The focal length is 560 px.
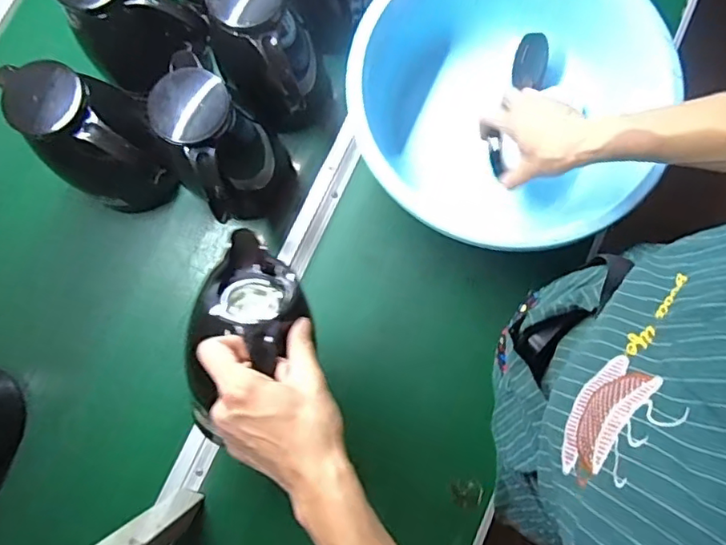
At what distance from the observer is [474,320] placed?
2.462 ft

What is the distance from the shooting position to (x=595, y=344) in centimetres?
48.9

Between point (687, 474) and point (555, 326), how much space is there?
11.07 inches

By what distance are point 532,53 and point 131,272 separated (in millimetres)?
596

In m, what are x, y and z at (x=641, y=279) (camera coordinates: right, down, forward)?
(0.209, 0.005, 0.412)

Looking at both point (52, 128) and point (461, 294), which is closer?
point (52, 128)

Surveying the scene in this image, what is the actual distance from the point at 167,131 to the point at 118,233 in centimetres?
26.3

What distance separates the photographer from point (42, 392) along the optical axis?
29.33 inches

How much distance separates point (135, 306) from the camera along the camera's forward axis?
75.4 centimetres

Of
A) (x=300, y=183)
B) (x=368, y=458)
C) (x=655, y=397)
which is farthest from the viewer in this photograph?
(x=300, y=183)

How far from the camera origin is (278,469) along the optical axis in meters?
0.403

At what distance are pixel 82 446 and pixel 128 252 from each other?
25.3 cm

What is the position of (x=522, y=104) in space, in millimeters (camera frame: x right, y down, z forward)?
(176, -185, 603)

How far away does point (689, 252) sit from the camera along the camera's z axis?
392 millimetres

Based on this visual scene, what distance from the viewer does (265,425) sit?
399 mm

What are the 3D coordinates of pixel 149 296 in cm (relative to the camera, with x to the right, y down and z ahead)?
(-28.2, 3.1, 75.3)

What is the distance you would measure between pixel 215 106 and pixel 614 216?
42.4 centimetres

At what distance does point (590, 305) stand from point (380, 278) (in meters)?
0.304

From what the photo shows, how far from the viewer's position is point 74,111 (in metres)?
0.566

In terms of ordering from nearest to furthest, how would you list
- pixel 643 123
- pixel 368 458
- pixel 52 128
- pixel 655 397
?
pixel 655 397 < pixel 643 123 < pixel 52 128 < pixel 368 458

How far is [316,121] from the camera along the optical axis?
80.2cm

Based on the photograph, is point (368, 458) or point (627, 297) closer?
point (627, 297)

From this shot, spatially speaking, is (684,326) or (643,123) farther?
(643,123)
